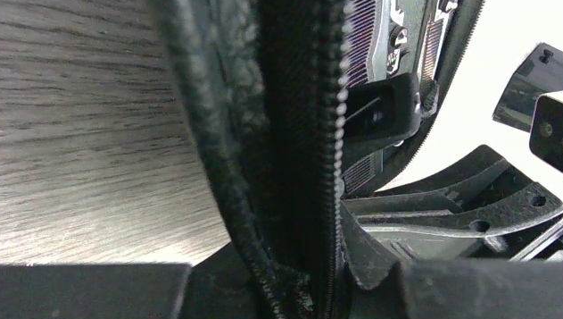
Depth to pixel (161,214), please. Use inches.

Looks like 5.0 in.

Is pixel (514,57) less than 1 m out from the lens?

Yes

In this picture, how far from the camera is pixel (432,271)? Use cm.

3.3 cm, roughly.

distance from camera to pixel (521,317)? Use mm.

It's about 30 mm away.

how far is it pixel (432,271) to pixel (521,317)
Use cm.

Straight line: 0.8 cm.

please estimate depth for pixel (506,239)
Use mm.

About 196 mm from the camera.

